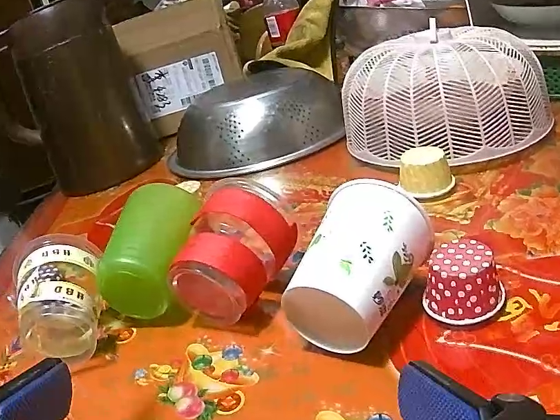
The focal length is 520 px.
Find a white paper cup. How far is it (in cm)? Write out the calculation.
Position in the image: (375, 233)
Edge pixels: (320, 347), (398, 186)
Apparent size = √((398 − 320)² + (347 − 186)²) = 179 px
Real size ≈ 9.8 cm
Depth = focal length × real size ÷ apparent size = 520 × 9.8 ÷ 179 = 28.5 cm
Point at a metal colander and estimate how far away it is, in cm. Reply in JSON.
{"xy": [278, 115], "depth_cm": 56.3}
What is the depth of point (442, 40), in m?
0.452
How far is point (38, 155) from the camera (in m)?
1.311
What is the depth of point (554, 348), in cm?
22.8
